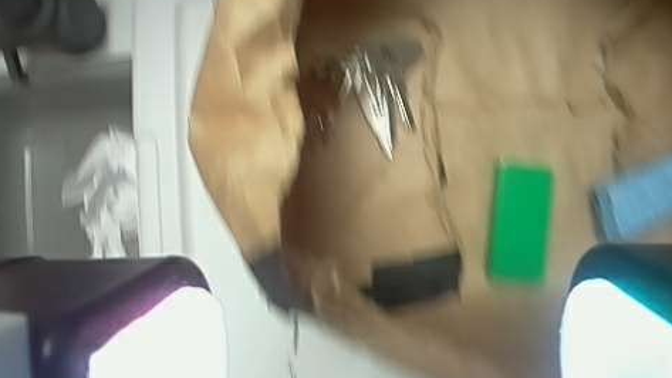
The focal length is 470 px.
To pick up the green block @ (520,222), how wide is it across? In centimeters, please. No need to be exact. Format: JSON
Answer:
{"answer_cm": 3}
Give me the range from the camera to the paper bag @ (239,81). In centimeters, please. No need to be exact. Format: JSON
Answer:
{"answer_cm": 16}
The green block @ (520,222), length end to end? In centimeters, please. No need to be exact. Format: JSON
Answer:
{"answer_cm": 6}
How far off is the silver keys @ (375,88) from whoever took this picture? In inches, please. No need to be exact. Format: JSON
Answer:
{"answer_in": 10}
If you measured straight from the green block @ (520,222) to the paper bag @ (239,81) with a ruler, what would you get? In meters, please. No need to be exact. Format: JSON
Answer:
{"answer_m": 0.16}
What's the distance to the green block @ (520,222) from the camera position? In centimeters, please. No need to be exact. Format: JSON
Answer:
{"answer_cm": 24}
